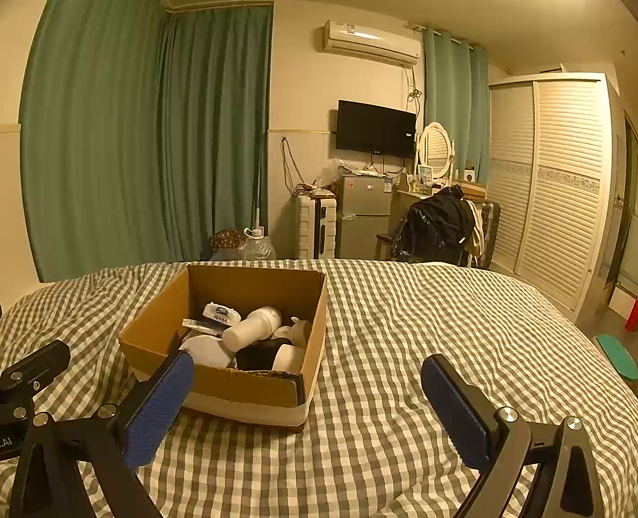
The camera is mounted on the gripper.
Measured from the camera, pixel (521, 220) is 209.1 cm away.
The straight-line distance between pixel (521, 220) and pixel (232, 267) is 270.9 cm.
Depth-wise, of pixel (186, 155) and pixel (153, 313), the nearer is pixel (153, 313).
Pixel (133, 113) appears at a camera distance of 139.5 cm.
